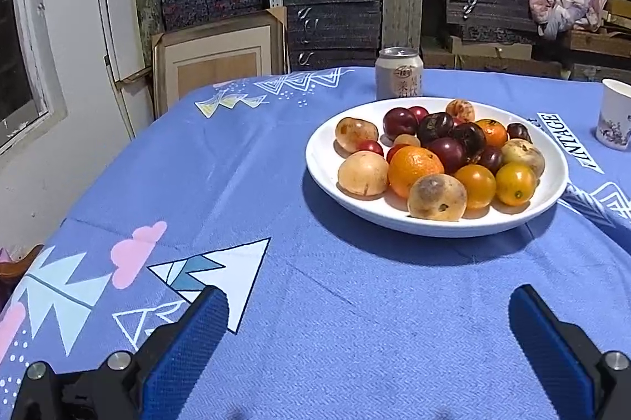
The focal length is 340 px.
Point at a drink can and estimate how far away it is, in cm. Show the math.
Position in the image: (399, 65)
Edge pixels: (375, 74), (422, 71)
Size in the image = sqrt((422 - 375)**2 + (74 - 71)**2) = 47 px
Actual size ~ 6.1 cm
Depth = focal length * actual size / size in the image = 340 * 6.1 / 47 = 44.1 cm
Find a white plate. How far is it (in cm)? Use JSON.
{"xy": [488, 225], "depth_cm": 22.3}
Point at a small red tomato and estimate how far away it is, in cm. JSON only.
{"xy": [367, 142], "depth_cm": 33.6}
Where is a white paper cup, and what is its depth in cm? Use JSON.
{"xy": [624, 102], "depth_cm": 34.0}
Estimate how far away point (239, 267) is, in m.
0.247
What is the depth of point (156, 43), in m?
1.217
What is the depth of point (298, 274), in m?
0.241
